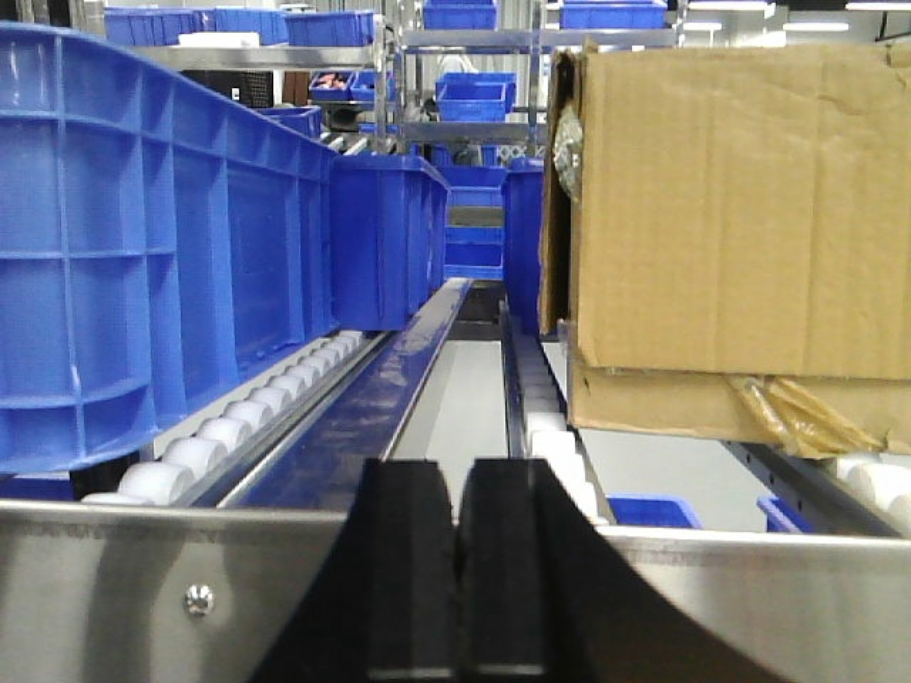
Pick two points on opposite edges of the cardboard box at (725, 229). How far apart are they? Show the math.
Actual size ≈ 19.2 cm
Edges: (725, 50), (725, 437)
Size in the image = 437 - 50 = 387 px
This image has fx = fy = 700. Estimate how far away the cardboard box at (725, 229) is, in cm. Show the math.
Depth = focal length · actual size / size in the image = 700 · 19.2 / 387 = 34.7 cm
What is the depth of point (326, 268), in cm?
64.6
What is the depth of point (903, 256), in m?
0.341
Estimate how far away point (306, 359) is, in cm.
56.2
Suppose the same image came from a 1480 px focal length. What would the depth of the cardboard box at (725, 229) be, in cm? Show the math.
Depth = focal length · actual size / size in the image = 1480 · 19.2 / 387 = 73.4 cm
